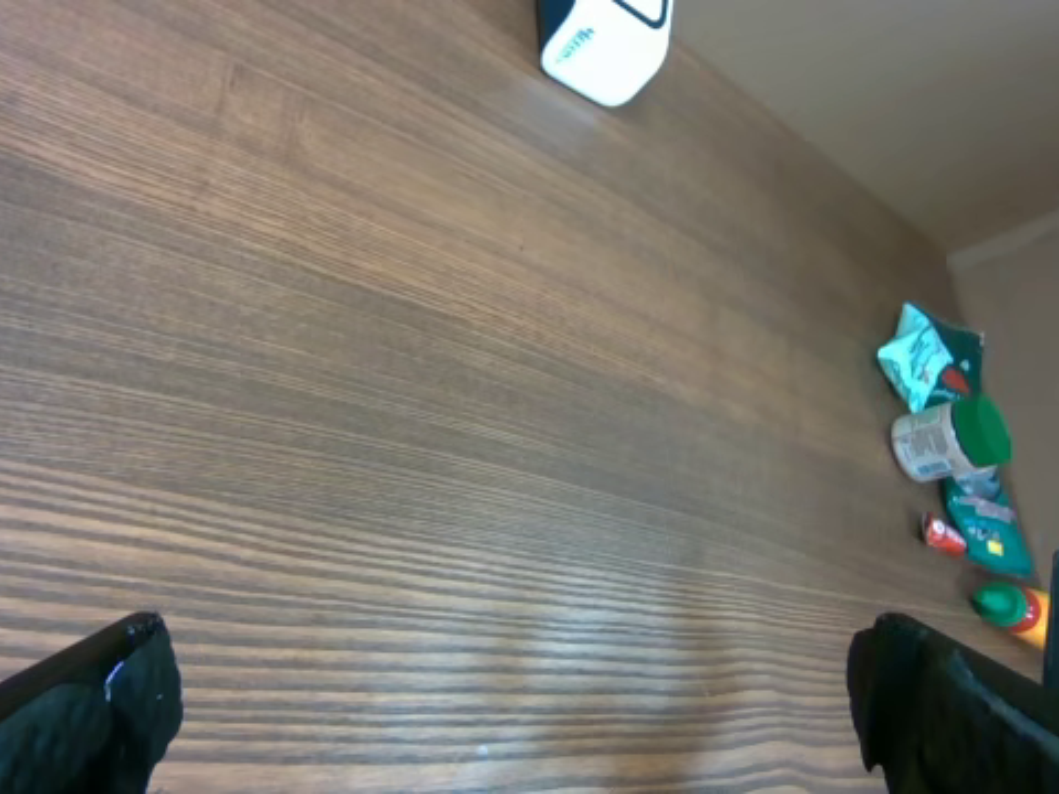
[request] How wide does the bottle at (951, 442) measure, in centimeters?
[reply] approx. 6.5 centimeters
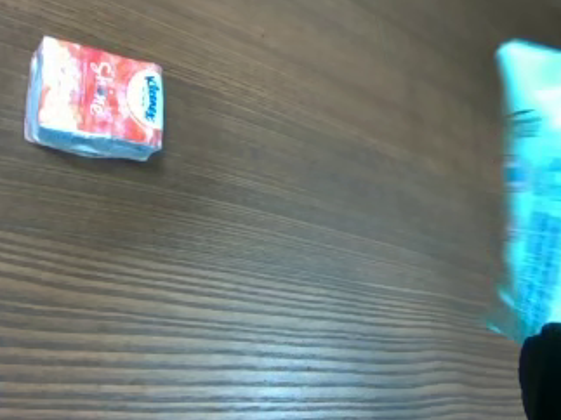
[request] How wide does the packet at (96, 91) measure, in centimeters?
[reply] approx. 7.2 centimeters
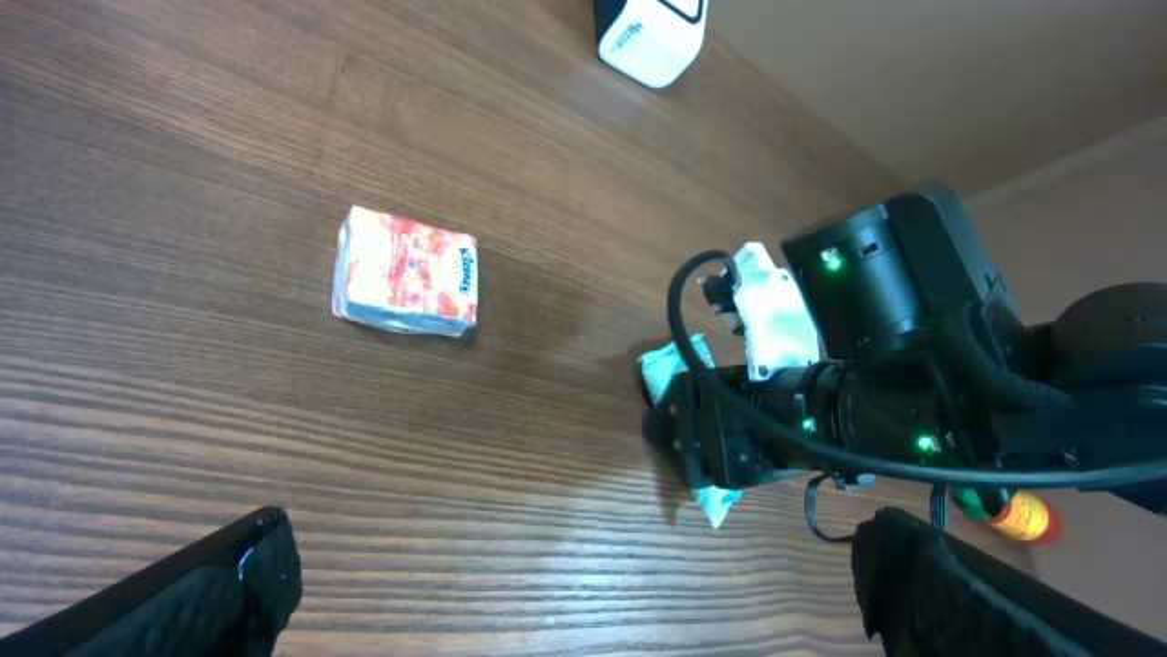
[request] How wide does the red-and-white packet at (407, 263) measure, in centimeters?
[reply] approx. 7.3 centimeters
